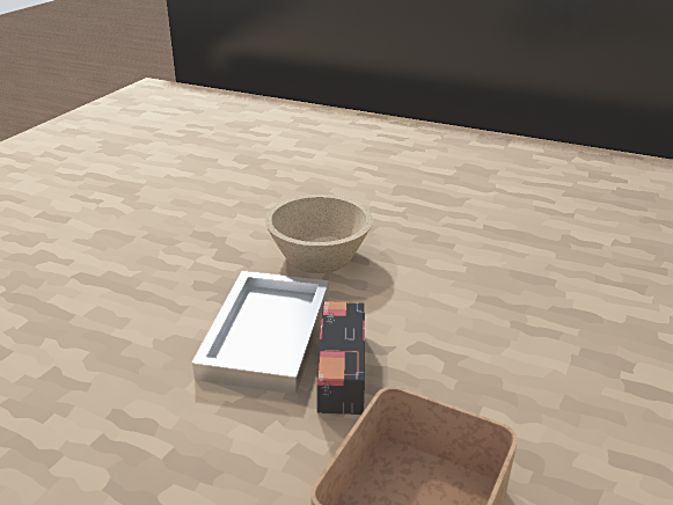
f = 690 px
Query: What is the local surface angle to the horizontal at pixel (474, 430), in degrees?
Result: 90 deg
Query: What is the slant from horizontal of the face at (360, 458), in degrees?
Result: 89 deg
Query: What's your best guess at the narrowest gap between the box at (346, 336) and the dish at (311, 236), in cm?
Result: 5.8 cm
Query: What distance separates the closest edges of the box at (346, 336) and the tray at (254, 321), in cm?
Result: 0.4 cm
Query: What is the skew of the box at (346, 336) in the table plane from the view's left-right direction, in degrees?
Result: 88 deg
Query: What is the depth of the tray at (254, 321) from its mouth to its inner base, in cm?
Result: 0.8 cm
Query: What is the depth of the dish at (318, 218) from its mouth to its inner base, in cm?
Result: 2.8 cm
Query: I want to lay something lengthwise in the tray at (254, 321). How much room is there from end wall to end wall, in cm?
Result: 9.1 cm
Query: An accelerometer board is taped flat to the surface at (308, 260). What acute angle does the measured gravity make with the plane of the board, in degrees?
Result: 26 deg
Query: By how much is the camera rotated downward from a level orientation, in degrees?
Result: 31 deg
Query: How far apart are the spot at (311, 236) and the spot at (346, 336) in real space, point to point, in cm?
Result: 15.8 cm
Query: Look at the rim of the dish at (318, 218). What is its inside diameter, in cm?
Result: 7.1 cm
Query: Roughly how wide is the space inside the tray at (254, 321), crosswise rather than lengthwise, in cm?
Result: 5.1 cm
